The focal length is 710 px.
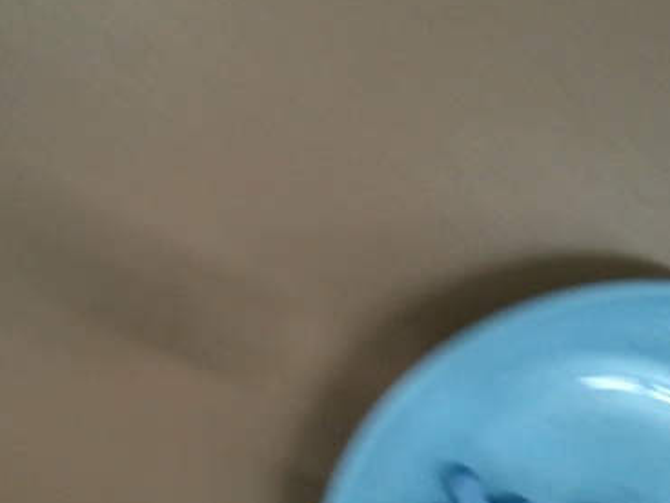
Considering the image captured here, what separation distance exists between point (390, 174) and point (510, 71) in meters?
0.049

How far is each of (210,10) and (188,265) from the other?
3.26 inches

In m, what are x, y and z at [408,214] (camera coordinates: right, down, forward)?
(0.024, -0.012, 0.239)

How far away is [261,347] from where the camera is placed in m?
0.244

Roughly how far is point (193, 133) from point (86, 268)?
59 millimetres

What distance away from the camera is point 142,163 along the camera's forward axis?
231 mm

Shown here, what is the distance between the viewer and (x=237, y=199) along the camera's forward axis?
235 mm

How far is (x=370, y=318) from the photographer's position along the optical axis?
24.4 centimetres

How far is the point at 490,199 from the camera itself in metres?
0.240

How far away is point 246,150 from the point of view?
232 millimetres

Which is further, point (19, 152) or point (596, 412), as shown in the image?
point (596, 412)

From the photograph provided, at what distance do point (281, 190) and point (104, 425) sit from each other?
0.106m

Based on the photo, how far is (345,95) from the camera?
9.10 inches

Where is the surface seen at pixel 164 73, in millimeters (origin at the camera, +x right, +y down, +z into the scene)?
(-55, -57, 226)

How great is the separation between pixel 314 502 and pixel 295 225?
10.2 cm

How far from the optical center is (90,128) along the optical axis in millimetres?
228

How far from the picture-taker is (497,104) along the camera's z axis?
235 mm

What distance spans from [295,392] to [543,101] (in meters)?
0.126

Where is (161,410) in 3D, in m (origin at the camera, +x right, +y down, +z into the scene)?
(-0.063, 0.057, 0.246)
